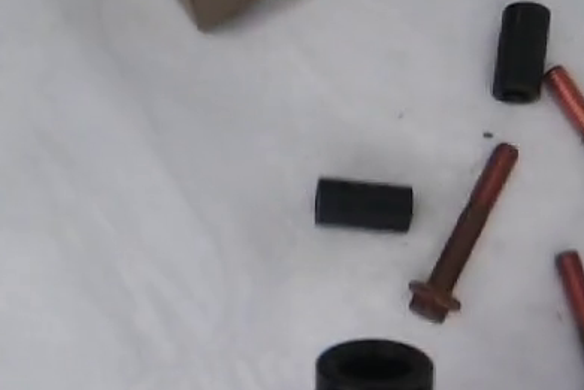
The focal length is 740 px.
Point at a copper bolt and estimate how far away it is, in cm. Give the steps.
Pixel: (432, 301)
Opposite edges: (422, 316), (507, 180)
Span in the image = √((507 - 422)² + (316 - 180)²) = 160 px
Physical span ≈ 5.9 cm
Depth = focal length × physical span / span in the image = 740 × 5.9 / 160 = 27.3 cm
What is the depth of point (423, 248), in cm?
27.2
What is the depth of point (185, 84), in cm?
26.8
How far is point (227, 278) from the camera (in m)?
0.263
